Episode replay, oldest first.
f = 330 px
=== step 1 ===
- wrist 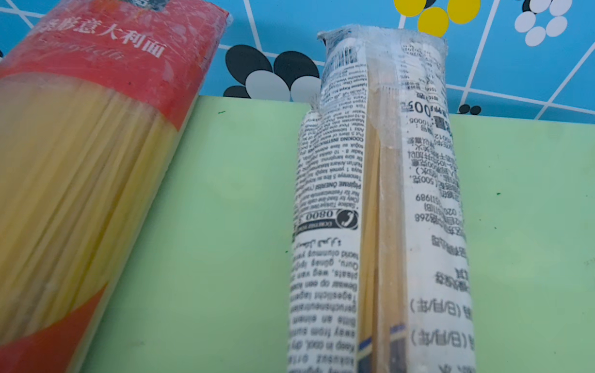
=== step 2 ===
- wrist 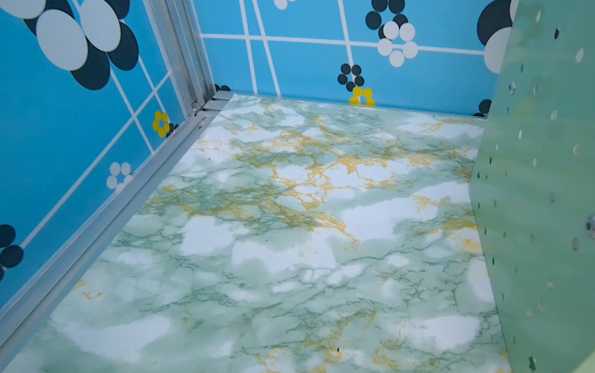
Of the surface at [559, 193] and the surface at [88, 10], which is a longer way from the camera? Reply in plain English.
It would be the surface at [88, 10].
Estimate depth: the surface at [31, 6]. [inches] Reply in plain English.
13.6 inches from the camera.
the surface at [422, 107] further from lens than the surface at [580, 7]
Yes
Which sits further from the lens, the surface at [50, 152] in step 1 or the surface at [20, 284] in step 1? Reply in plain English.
The surface at [50, 152] in step 1 is further.
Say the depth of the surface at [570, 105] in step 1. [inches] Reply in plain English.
Depth: 13.7 inches.
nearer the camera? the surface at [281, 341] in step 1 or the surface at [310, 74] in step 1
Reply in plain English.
Pretty sure it's the surface at [281, 341] in step 1.
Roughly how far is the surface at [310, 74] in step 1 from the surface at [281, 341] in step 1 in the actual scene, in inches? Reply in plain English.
They're about 13.5 inches apart.
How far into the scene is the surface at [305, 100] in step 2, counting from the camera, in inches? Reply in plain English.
20.1 inches from the camera.
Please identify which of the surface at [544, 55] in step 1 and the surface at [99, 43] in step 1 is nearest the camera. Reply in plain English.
The surface at [99, 43] in step 1, it seems.
